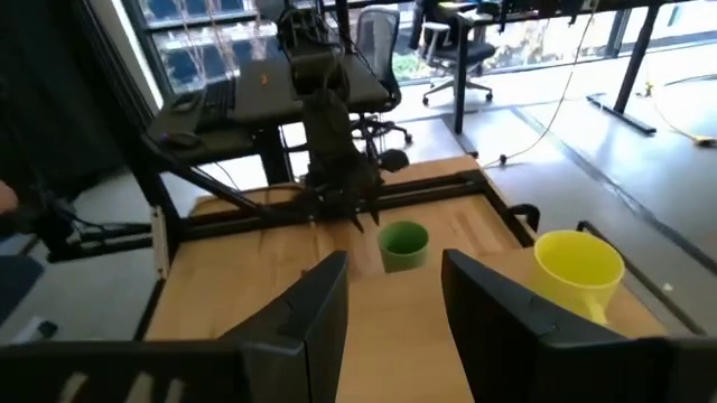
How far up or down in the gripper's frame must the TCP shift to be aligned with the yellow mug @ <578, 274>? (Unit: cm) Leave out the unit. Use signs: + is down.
18

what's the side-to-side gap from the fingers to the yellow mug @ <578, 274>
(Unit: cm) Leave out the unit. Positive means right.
24

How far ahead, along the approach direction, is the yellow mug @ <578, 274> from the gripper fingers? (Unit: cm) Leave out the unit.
28

